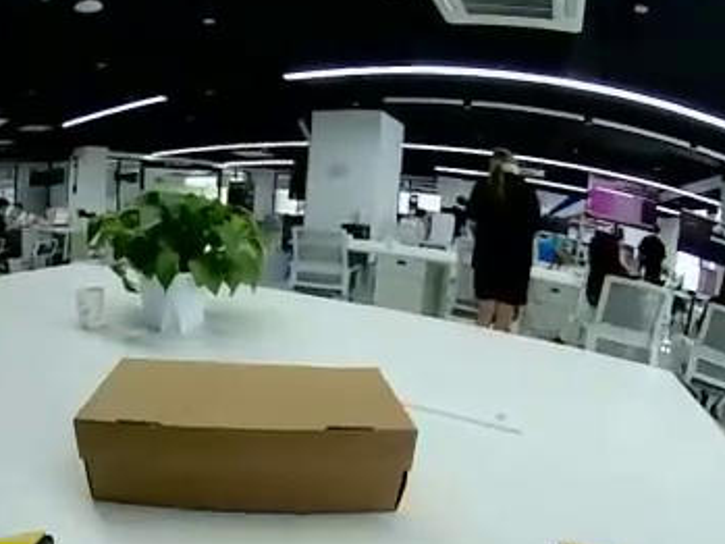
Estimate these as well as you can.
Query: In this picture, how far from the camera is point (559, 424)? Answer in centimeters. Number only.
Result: 60.4
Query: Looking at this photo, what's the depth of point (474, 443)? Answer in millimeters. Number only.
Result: 523
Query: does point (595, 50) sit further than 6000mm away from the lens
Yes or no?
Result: No.
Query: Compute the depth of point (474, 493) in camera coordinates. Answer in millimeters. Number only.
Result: 412
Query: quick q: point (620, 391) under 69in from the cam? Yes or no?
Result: Yes.
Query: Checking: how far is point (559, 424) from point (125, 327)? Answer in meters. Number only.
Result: 0.877
